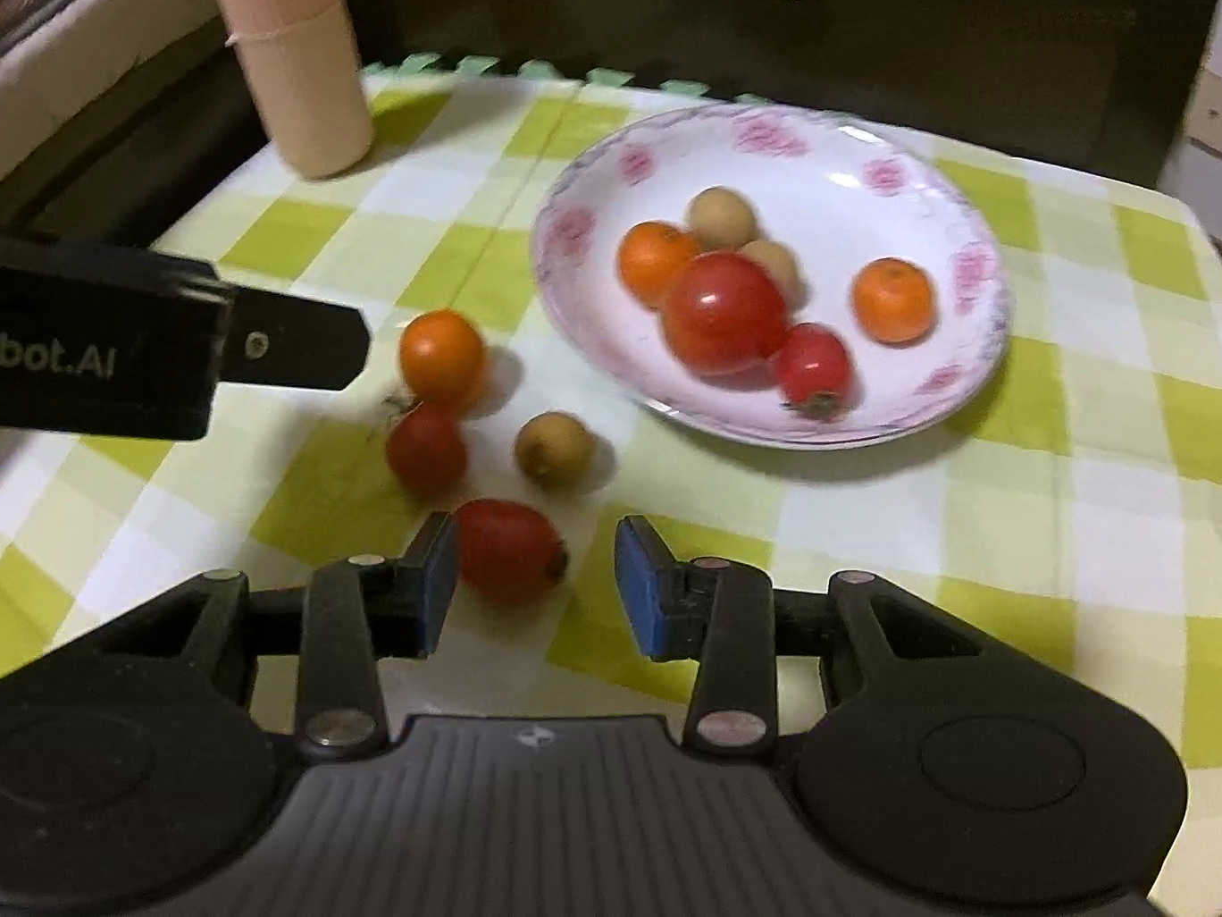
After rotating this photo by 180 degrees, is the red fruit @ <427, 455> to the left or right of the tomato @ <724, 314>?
Right.
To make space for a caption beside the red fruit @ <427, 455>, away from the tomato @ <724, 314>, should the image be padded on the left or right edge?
Left.
